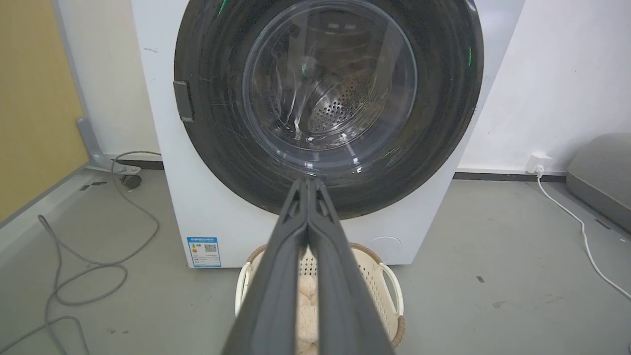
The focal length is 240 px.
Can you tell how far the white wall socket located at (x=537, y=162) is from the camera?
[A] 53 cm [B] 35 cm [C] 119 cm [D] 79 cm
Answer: [C] 119 cm
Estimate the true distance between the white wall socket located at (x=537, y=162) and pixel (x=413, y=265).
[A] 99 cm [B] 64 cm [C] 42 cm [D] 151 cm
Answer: [A] 99 cm
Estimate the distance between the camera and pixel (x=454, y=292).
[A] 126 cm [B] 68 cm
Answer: [B] 68 cm
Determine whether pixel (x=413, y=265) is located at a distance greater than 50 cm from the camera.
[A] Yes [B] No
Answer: [A] Yes
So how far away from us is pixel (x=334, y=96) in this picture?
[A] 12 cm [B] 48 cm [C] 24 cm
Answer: [B] 48 cm
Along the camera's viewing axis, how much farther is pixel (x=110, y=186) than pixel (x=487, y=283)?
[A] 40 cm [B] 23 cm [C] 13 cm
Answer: [B] 23 cm
